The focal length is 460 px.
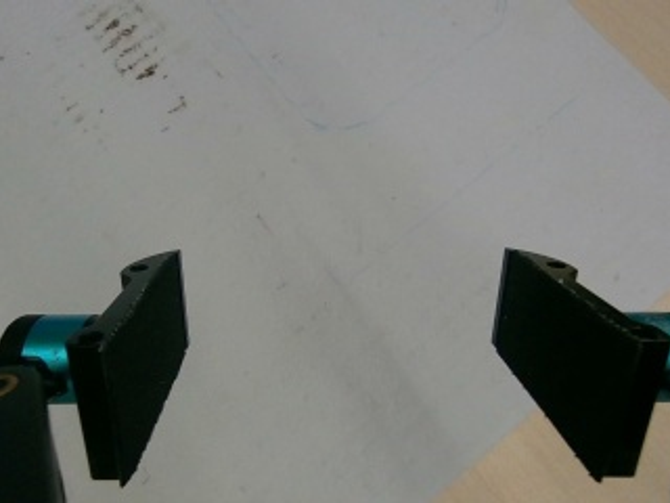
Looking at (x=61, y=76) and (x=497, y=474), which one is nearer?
(x=497, y=474)

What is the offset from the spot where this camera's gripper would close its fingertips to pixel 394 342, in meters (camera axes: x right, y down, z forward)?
(0.036, 0.045, 0.157)

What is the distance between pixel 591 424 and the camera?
8.1cm

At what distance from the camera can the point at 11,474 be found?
0.146ft

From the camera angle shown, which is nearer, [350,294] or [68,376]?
[68,376]

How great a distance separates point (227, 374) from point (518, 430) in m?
0.17

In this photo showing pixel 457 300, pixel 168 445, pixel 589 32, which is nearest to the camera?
pixel 168 445

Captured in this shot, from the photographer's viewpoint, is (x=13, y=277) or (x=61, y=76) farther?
(x=61, y=76)

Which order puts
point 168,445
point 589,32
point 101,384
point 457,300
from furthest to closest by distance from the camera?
1. point 589,32
2. point 457,300
3. point 168,445
4. point 101,384

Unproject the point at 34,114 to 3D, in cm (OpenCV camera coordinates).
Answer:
(-19.6, -9.0, 27.8)

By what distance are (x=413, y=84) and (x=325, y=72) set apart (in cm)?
5.9

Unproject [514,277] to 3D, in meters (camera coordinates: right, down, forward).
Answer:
(0.040, 0.006, 0.107)

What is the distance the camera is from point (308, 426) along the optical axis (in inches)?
10.04

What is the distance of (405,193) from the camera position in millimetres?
290

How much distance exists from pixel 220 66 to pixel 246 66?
1.7 centimetres

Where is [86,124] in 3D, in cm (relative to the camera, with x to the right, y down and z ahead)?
(-16.1, -8.2, 28.0)

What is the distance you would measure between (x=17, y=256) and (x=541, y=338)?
286 mm

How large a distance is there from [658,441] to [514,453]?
8.3 centimetres

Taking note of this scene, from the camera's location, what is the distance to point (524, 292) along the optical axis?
10.0 centimetres

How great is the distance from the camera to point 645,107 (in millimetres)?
319

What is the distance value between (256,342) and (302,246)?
64mm

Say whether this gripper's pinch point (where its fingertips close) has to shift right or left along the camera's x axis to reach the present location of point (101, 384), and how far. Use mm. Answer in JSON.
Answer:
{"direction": "left", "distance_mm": 33}

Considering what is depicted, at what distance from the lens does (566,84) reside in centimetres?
31.8

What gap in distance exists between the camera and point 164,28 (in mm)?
300

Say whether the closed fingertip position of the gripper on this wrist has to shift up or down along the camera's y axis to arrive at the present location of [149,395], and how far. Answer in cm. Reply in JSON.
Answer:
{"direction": "down", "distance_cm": 1.7}

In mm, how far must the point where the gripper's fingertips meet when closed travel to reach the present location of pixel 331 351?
160

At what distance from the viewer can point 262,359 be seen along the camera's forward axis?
0.26 meters
